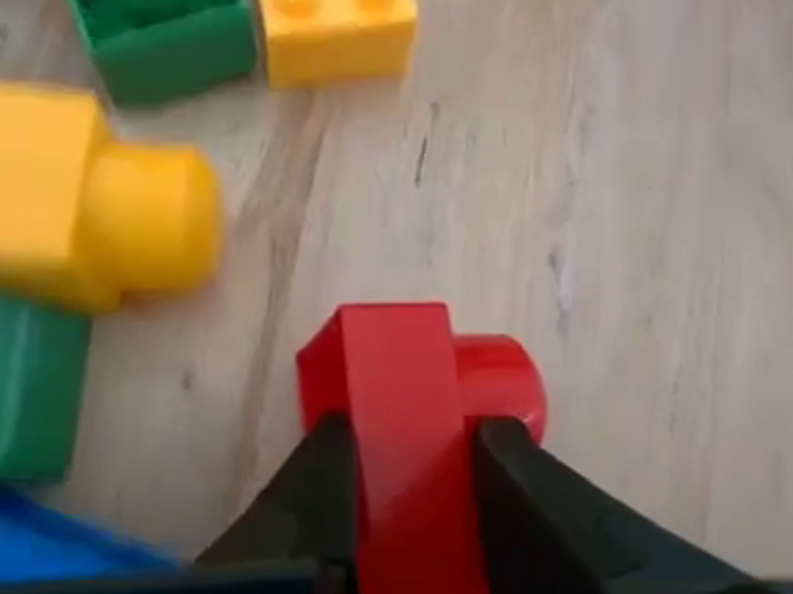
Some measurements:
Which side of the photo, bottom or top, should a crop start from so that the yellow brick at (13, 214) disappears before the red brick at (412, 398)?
Top.
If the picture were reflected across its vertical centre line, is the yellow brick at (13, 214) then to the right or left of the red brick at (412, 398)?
Right.
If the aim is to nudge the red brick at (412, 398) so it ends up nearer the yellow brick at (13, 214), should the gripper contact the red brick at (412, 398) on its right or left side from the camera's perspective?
Right.
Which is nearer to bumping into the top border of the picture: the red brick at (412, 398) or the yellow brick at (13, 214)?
The yellow brick.
